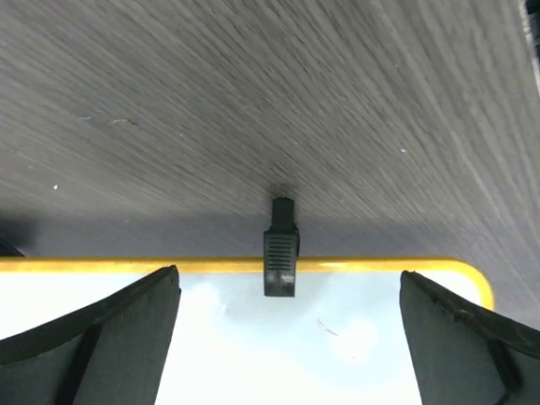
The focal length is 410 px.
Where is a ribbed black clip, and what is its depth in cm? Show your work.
Pixel: (282, 240)
Edges: (281, 198), (281, 296)
Apparent span = 296 − 198 = 98 px
Actual span ≈ 4.0 cm
Distance = focal length × actual span / apparent span = 410 × 4.0 / 98 = 16.7 cm
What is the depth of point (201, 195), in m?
0.174
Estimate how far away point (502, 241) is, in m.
0.218
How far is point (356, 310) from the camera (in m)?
0.186
